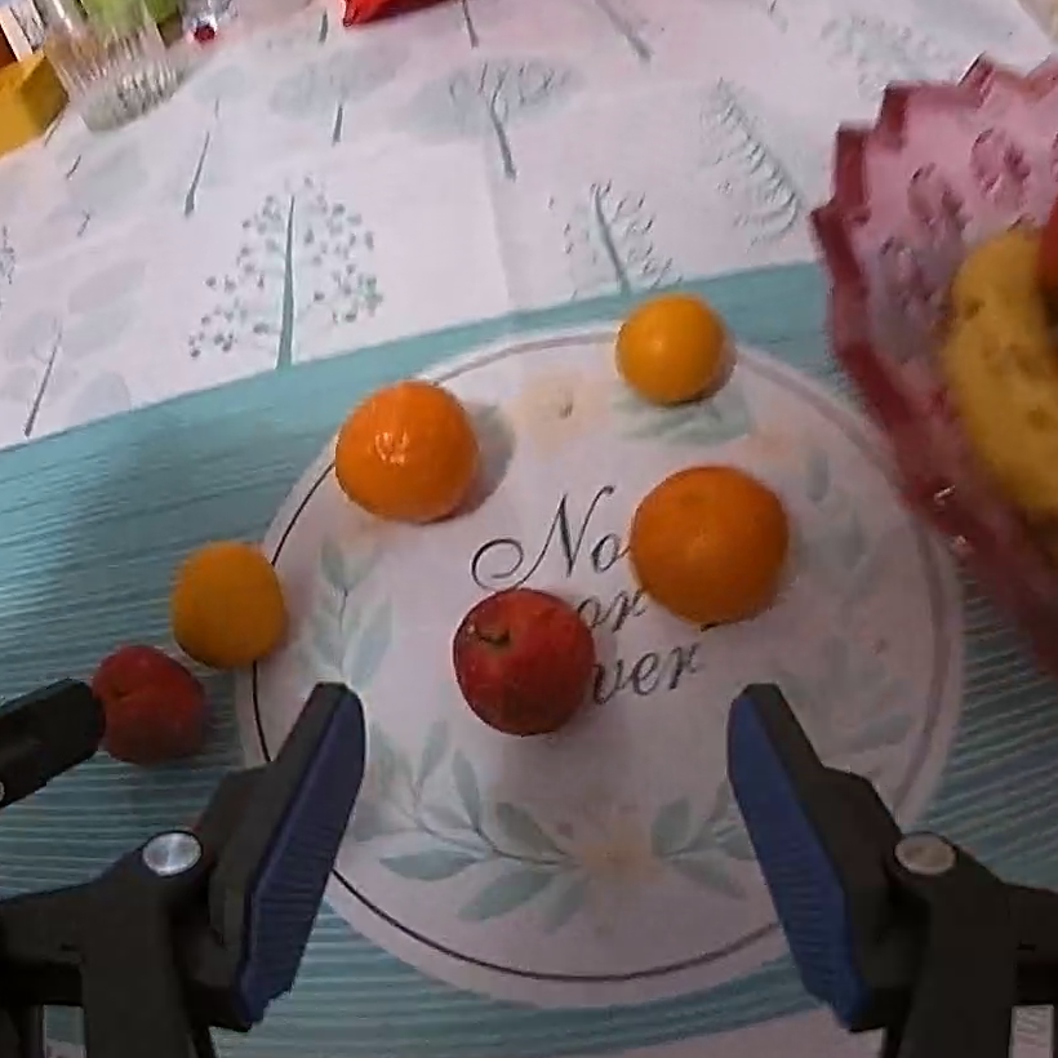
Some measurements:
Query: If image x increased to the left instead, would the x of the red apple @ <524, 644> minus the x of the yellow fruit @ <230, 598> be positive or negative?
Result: negative
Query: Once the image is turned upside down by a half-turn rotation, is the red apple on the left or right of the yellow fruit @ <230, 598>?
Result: left
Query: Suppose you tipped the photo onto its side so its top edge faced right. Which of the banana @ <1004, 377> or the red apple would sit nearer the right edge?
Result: the banana
